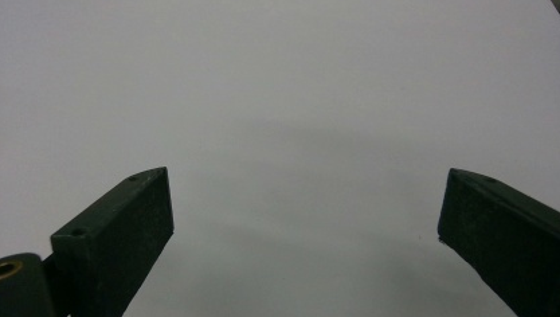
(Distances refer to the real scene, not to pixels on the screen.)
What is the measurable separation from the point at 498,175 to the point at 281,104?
4.45 inches

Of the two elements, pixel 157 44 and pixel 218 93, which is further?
pixel 157 44

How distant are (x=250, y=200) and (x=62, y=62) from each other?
17.9 cm

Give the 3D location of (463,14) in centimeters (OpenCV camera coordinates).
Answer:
(14.3, -11.2, 22.6)

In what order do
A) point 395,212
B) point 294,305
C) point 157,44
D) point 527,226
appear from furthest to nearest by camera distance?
point 157,44 → point 395,212 → point 294,305 → point 527,226

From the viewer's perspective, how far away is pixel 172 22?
23.4 cm

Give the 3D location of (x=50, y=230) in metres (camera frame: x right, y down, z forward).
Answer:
(-0.099, 0.031, 0.124)

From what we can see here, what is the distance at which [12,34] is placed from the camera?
9.04 inches

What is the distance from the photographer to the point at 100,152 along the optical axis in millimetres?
150

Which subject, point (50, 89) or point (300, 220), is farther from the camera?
point (50, 89)

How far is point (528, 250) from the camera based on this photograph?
6.3cm

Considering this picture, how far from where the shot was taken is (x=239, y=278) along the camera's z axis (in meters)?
0.110

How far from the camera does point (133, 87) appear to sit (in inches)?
7.18

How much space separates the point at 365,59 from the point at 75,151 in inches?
7.06

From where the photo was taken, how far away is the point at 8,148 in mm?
153

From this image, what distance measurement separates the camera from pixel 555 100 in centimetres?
16.3

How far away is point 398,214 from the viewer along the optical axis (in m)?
0.124

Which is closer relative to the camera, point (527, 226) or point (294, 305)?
point (527, 226)

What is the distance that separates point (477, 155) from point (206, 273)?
136 mm

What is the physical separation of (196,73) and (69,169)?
92mm

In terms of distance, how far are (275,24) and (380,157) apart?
143mm

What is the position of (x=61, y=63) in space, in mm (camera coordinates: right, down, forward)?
(-153, -66, 202)

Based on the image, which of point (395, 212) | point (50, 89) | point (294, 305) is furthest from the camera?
point (50, 89)
